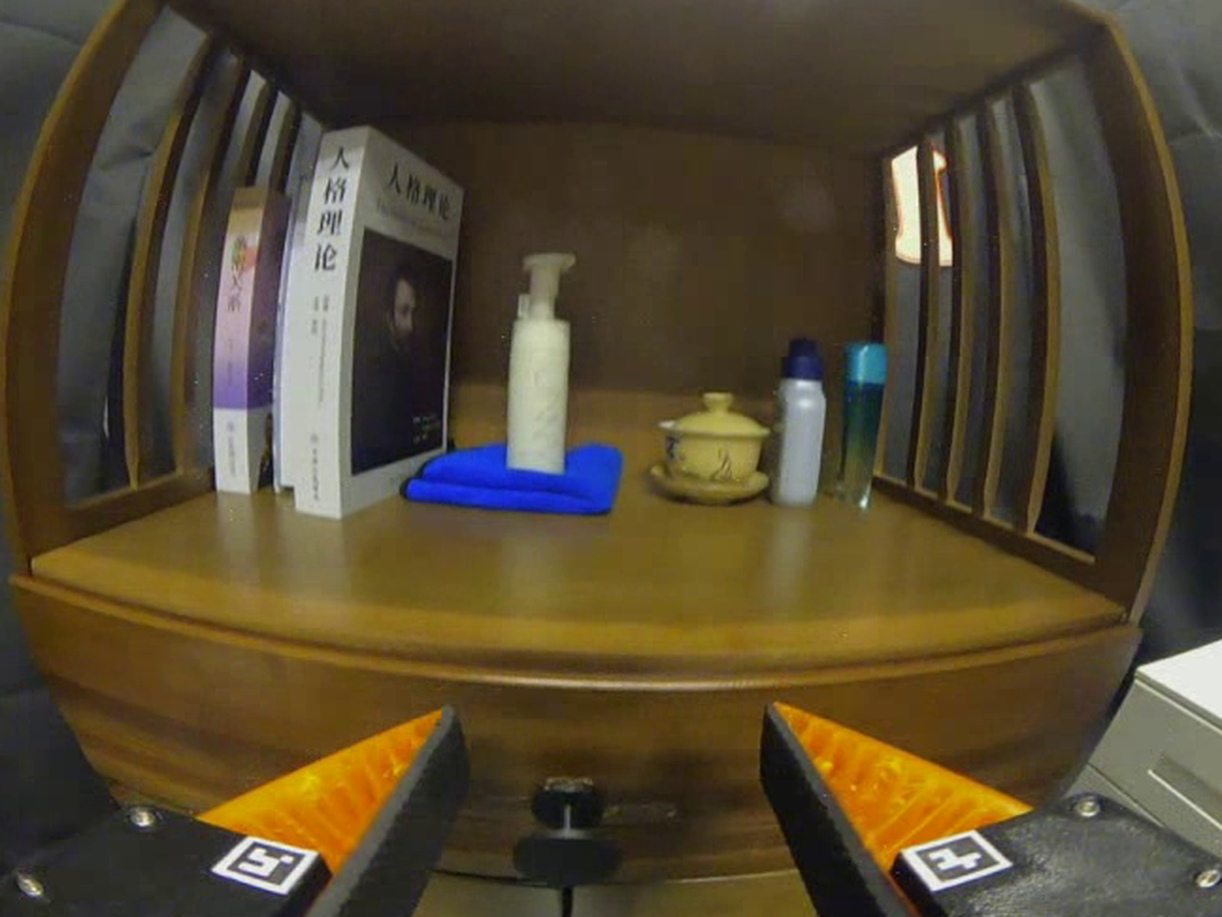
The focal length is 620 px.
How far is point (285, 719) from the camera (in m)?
0.191
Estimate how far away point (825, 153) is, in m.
0.504
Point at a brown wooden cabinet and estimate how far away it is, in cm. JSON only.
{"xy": [593, 640], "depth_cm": 21.0}
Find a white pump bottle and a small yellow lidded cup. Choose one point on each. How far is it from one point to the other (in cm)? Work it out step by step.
White pump bottle: at (540, 366), depth ≈ 42.6 cm
Small yellow lidded cup: at (713, 448), depth ≈ 42.2 cm
Gap across the image ≈ 13.7 cm
Depth gap = 42.6 - 42.2 = 0.4 cm
Total distance = sqrt(gap across the image^2 + depth gap^2) = sqrt(13.7^2 + 0.4^2) = 13.7 cm
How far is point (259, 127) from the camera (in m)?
0.332
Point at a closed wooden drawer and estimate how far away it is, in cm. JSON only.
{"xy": [593, 725], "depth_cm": 19.1}
